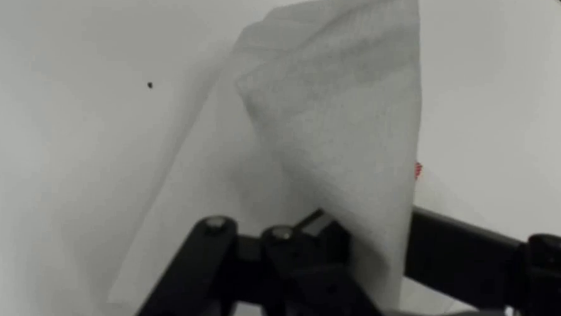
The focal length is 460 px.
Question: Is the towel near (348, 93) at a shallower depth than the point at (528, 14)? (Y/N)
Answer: Y

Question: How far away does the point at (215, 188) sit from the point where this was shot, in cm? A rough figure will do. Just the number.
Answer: 21

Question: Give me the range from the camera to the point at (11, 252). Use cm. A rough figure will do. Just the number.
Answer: 21

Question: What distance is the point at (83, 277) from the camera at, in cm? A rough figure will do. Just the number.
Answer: 21

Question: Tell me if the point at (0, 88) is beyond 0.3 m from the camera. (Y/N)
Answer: N

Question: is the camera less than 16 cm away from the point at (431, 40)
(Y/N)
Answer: N

